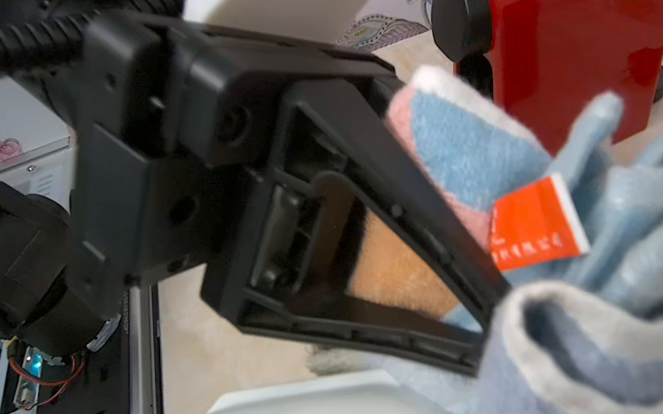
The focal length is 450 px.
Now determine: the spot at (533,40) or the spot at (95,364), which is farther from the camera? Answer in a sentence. The spot at (95,364) sits farther back.
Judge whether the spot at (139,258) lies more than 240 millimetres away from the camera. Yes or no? no
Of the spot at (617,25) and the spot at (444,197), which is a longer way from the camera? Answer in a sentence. The spot at (617,25) sits farther back.
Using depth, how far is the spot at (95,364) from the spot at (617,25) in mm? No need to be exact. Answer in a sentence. The distance is about 517 millimetres.
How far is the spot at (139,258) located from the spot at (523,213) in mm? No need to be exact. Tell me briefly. About 78 millimetres.
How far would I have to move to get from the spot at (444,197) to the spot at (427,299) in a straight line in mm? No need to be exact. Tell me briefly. About 23 millimetres apart.
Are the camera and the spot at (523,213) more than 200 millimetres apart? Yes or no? no
